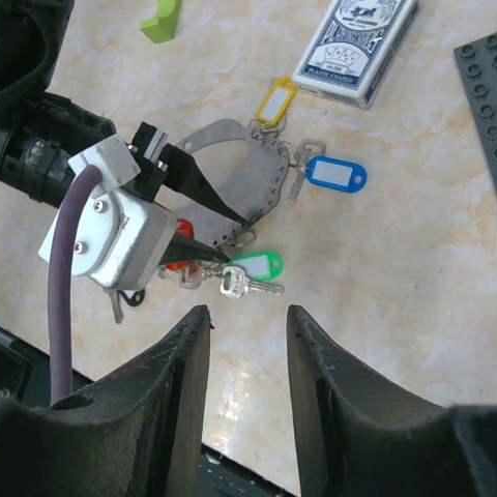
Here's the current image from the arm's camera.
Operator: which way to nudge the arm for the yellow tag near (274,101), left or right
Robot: Right
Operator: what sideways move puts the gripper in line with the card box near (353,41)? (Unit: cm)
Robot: 7.5 cm to the right
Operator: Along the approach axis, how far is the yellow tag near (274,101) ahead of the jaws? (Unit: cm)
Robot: 26.0 cm
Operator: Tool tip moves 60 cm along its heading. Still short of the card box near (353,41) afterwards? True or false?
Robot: False
